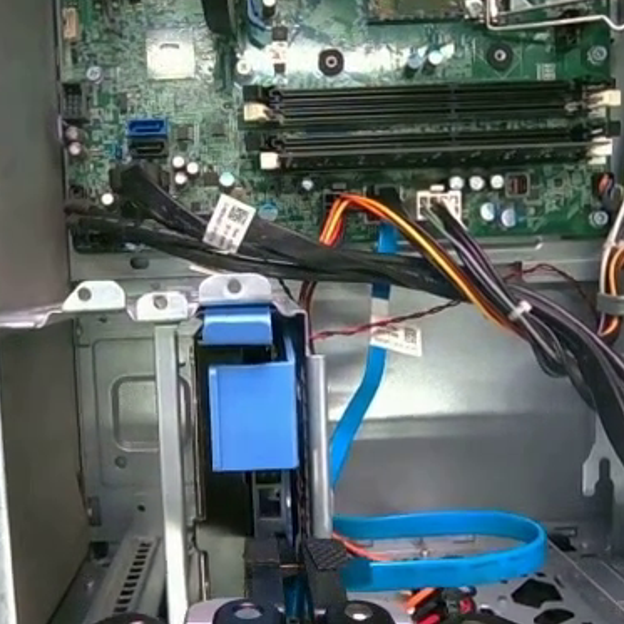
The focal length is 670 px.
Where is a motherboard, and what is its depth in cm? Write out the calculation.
Position in the image: (291, 56)
Opposite edges: (61, 71), (609, 71)
Apparent span = 609 - 61 = 548 px
True span ≈ 24.4 cm
Depth = focal length · true span / apparent span = 670 · 24.4 / 548 = 29.8 cm
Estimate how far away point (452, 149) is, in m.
0.267
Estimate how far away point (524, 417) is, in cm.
32.3
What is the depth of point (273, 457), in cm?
16.3
